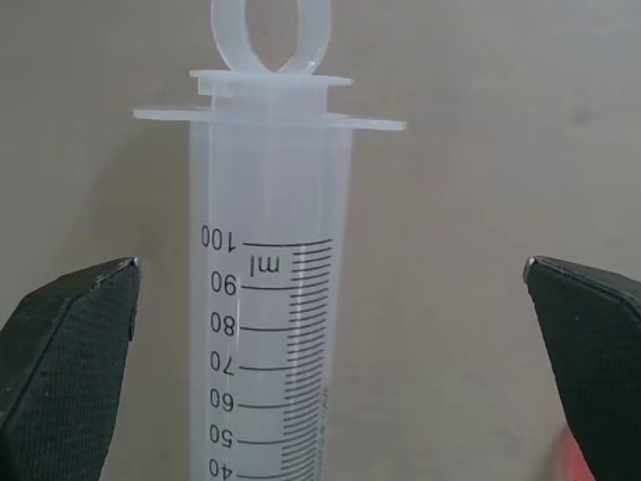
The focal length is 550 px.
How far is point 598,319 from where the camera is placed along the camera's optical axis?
0.265 ft

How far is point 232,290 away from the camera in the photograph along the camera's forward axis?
0.120 metres

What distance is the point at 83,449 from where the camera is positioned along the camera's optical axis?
0.070 meters

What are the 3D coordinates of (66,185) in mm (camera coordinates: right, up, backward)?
(-66, 14, -139)

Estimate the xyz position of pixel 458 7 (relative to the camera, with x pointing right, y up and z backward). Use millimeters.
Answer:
(38, 64, -154)

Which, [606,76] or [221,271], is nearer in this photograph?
[221,271]

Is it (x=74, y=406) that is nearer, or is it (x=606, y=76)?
(x=74, y=406)

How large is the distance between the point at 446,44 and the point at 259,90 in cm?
6.7

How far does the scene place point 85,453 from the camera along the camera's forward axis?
0.071 metres

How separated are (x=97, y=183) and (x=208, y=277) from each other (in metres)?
0.044

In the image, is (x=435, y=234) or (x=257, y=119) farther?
(x=435, y=234)

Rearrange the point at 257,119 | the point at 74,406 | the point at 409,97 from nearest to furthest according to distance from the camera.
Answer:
the point at 74,406 < the point at 257,119 < the point at 409,97

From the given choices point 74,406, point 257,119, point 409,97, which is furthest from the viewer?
point 409,97

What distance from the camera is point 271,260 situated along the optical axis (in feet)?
0.389

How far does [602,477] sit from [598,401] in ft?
0.038

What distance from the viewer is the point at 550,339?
9.5 centimetres

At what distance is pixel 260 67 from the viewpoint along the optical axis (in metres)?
0.126

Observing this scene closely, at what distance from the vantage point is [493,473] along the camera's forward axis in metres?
0.184

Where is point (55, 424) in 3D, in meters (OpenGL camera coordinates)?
(-0.032, -0.022, -0.064)

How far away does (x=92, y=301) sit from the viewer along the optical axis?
77 millimetres

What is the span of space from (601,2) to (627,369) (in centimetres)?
12.9

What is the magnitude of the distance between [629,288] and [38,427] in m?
0.080
